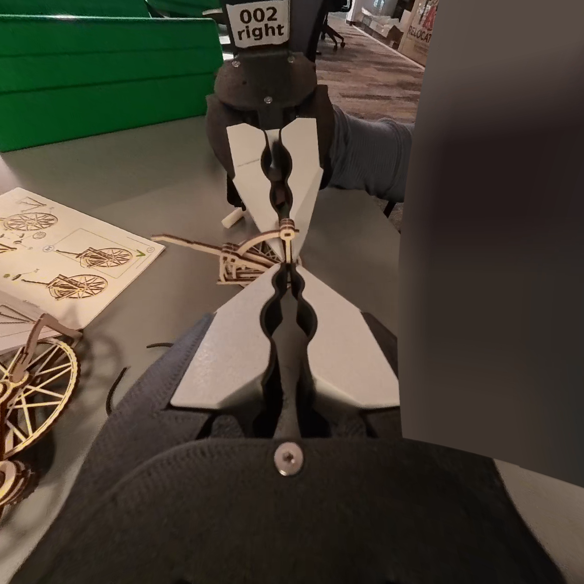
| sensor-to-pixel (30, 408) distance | 12.9 cm |
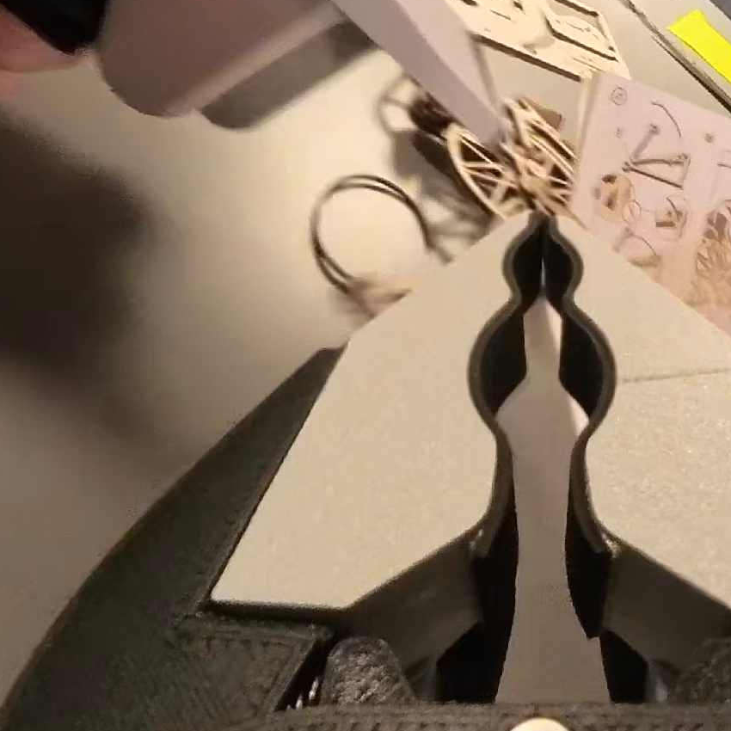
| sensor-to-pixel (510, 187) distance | 24.2 cm |
